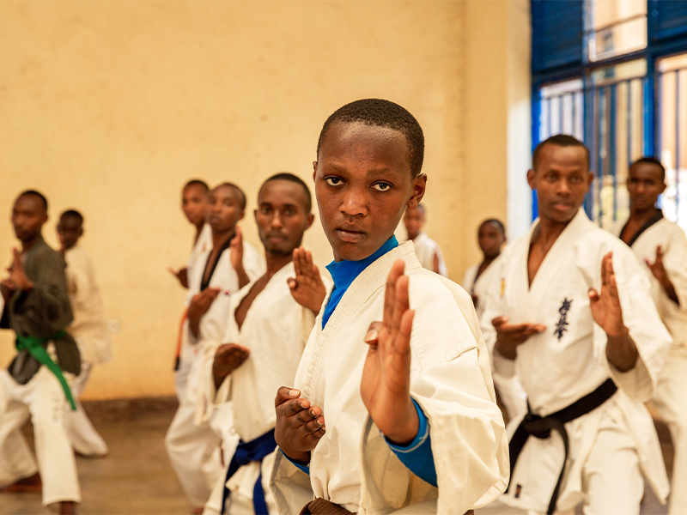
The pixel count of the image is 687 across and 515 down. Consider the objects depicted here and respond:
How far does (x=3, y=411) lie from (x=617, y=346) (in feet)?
12.3

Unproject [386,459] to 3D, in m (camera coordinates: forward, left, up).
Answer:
(1.09, -0.07, -0.34)

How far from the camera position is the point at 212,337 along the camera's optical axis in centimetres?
428

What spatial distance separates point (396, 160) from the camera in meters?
1.18

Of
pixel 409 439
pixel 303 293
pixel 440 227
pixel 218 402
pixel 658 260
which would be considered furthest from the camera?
pixel 440 227

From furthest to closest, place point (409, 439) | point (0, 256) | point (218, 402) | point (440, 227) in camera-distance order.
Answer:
point (440, 227)
point (0, 256)
point (218, 402)
point (409, 439)

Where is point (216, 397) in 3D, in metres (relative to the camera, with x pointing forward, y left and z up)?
(2.79, 0.54, -0.60)

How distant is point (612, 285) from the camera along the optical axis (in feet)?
7.52

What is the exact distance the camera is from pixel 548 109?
21.4ft

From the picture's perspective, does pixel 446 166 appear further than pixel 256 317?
Yes

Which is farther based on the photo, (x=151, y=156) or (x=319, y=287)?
(x=151, y=156)

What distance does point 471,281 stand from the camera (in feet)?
20.1

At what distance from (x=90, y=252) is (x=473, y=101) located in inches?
167

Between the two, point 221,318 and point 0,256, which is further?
point 0,256

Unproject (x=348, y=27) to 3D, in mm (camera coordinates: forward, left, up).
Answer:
(6879, -50, 2419)

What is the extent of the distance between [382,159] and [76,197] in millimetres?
5779

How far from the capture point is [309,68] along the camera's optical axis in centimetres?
679

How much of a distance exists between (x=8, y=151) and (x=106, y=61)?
49.6 inches

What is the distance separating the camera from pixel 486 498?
1135 millimetres

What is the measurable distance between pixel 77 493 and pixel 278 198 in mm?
2442

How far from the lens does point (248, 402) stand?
264cm

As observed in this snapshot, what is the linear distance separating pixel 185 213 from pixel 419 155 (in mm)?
4593

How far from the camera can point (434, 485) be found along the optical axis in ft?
3.41
